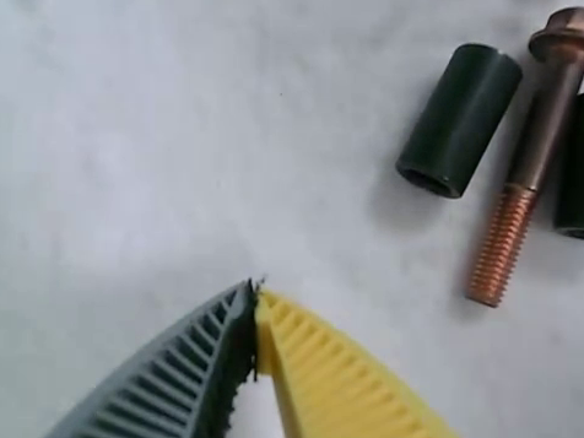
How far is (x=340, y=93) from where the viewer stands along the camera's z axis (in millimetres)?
149

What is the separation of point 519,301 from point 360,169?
0.171 ft

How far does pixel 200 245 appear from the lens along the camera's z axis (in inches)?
5.74

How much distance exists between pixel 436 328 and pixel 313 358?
0.05 m

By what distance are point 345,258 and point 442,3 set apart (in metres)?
0.07

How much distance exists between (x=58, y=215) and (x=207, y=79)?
0.178 ft

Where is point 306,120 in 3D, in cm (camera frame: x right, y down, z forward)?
(0.4, -2.6, 14.9)

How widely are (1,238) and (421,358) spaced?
114 mm

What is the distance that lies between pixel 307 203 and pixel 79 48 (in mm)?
77

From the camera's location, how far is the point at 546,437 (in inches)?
5.33

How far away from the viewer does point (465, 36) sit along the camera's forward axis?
0.490 feet

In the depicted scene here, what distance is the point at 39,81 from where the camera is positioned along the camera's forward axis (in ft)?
0.51

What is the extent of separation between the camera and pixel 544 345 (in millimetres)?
138

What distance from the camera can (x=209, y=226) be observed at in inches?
5.76

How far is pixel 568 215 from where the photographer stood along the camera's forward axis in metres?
0.13

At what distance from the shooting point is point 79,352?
5.66 inches

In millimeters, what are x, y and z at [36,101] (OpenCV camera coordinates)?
(-70, -32, 153)

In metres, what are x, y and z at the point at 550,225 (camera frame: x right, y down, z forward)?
(0.066, 0.002, 0.142)
